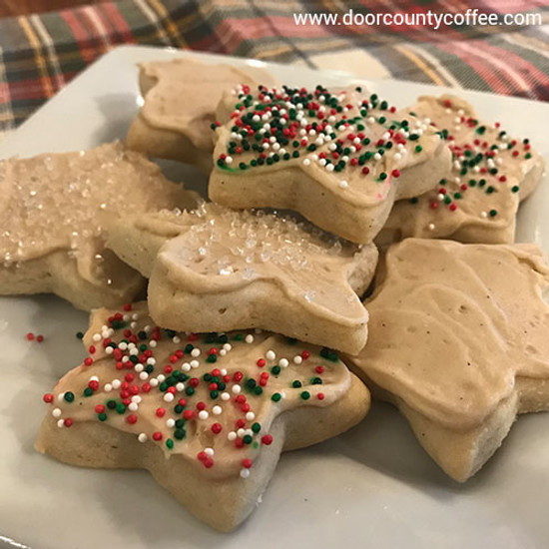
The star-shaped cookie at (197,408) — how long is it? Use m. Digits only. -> 0.068
